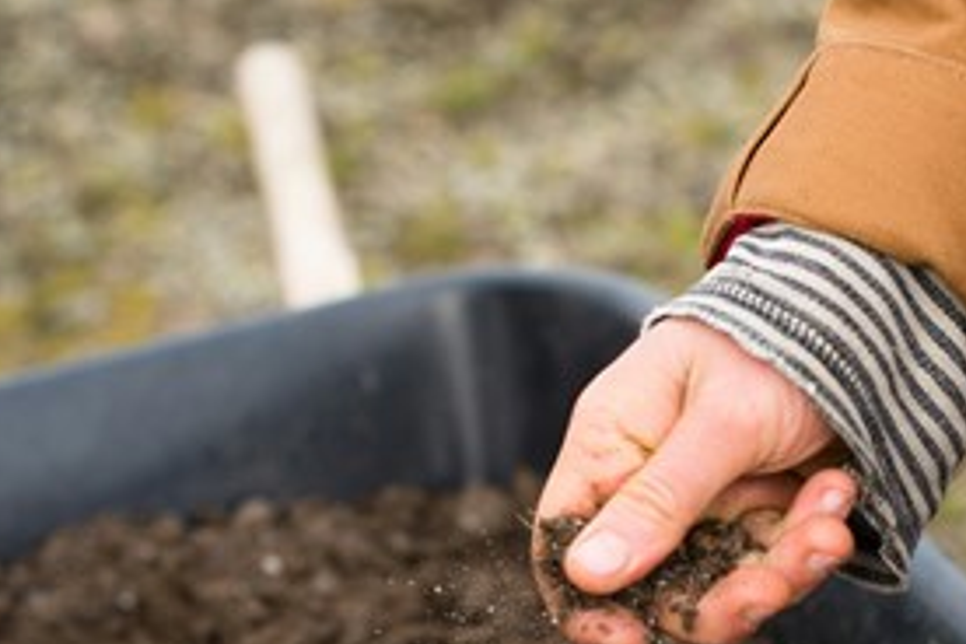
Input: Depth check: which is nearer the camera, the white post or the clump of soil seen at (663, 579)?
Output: clump of soil
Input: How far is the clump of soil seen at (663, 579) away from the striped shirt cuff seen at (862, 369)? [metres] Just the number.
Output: 0.092
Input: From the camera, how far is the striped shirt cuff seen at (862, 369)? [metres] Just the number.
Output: 1.172
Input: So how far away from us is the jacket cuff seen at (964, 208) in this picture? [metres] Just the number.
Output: 1.184
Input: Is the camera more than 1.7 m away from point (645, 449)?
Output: No
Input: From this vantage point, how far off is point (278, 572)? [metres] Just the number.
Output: 1.680
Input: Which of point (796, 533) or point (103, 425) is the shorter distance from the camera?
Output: point (796, 533)
